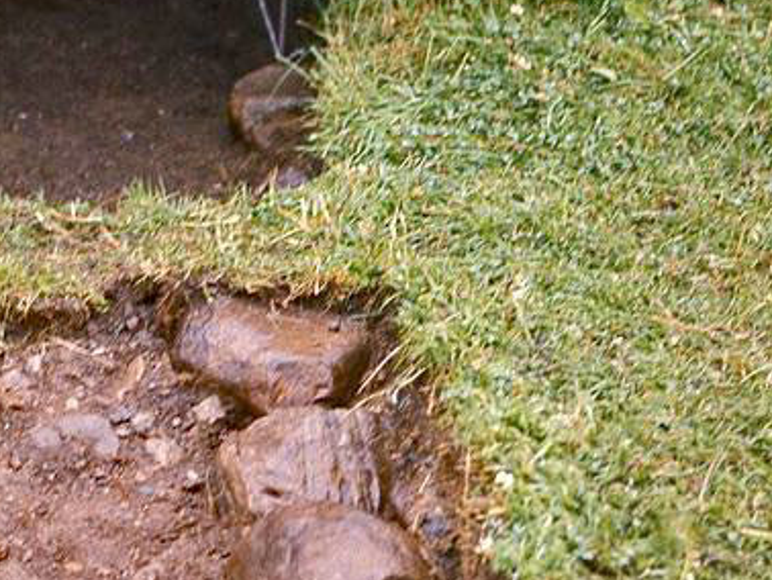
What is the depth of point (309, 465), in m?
4.102
